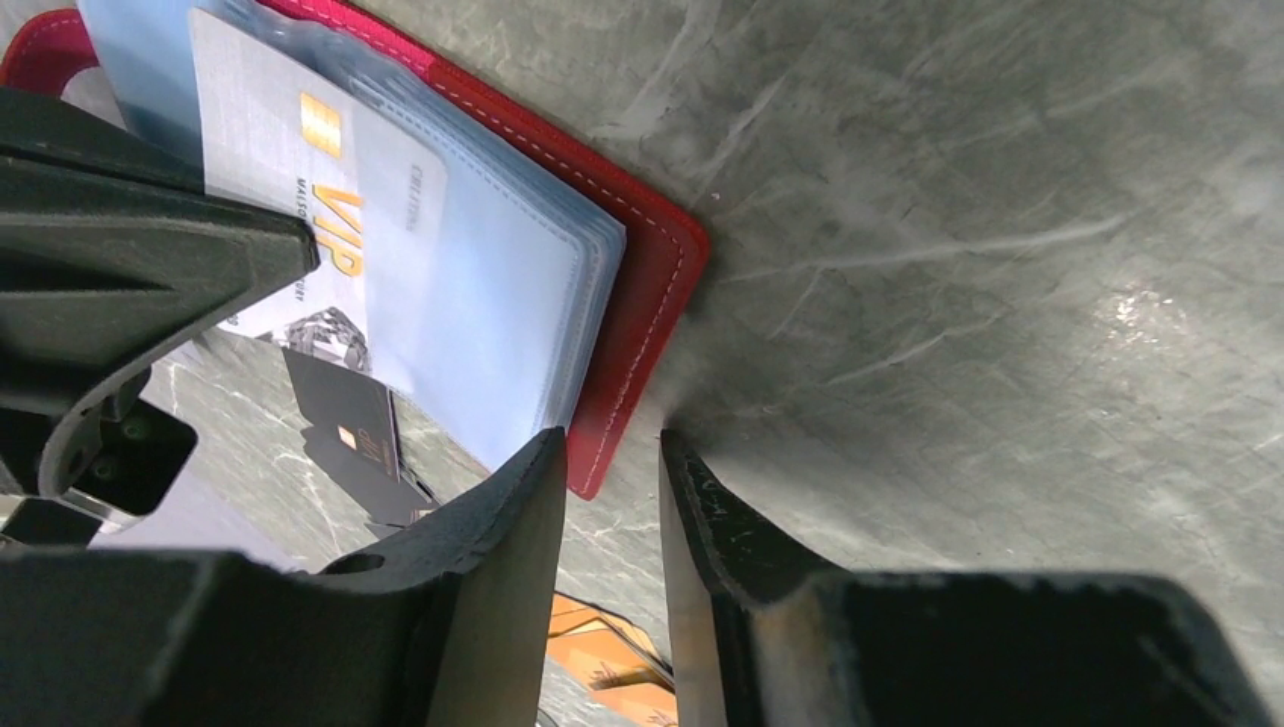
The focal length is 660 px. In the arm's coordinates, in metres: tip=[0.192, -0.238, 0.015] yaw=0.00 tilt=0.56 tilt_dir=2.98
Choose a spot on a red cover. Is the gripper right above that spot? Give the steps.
Red cover: pixel (50, 52)
Spot straight below the gripper: (620, 435)
Offset right in the image ≈ -0.161 m
Offset up in the image ≈ 0.057 m
Image right, in the arm's axes = (cos(yaw), sin(yaw)) = (cos(0.00), sin(0.00)) = (1.000, 0.000)
Image up, in the arm's axes = (-sin(yaw), cos(yaw)) = (0.000, 1.000)
Move = offset right × image right + offset up × image up = -0.161 × (1.000, 0.000) + 0.057 × (0.000, 1.000) = (-0.161, 0.057) m
Goal = tip + move = (0.192, -0.238) + (-0.161, 0.057) = (0.031, -0.181) m
Distance to move = √((-0.161)² + 0.057²) = 0.171 m
Lined up (within 0.02 m)? 0.171 ≥ 0.02, so no
